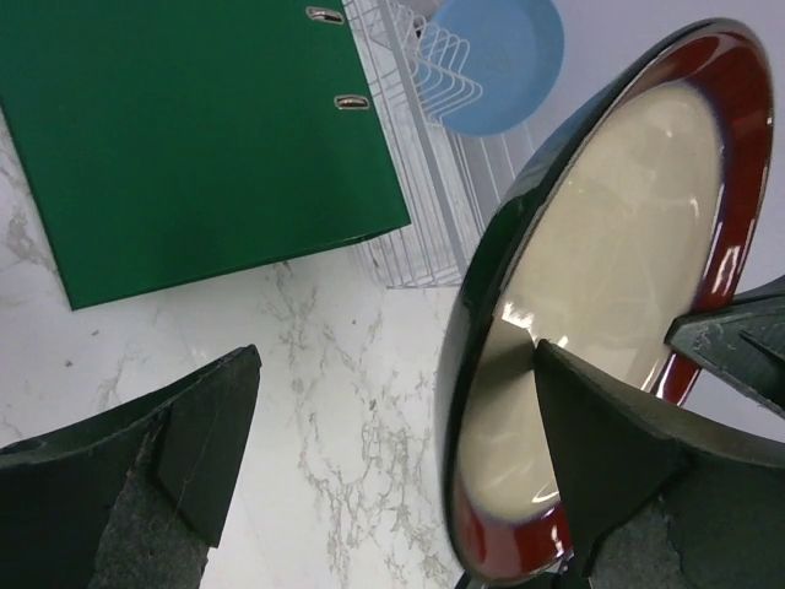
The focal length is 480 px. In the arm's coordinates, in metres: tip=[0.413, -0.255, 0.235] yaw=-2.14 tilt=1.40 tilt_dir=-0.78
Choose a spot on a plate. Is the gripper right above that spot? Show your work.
Plate: at (620, 233)
Going straight down, the gripper lands at: (101, 428)
Error right in the image ≈ 0.064 m
Error up in the image ≈ 0.052 m
Image right, in the arm's axes = (cos(yaw), sin(yaw)) = (cos(-2.14), sin(-2.14)) = (-0.539, -0.842)
Image up, in the arm's axes = (-sin(yaw), cos(yaw)) = (0.842, -0.539)
Move = error right × image right + error up × image up = 0.064 × (-0.539, -0.842) + 0.052 × (0.842, -0.539) = (0.009, -0.082) m
Target = tip + move = (0.413, -0.255) + (0.009, -0.082) = (0.422, -0.337) m
Distance to move = √(0.009² + (-0.082)²) = 0.082 m
Lined up (within 0.02 m)? 0.082 ≥ 0.02, so no
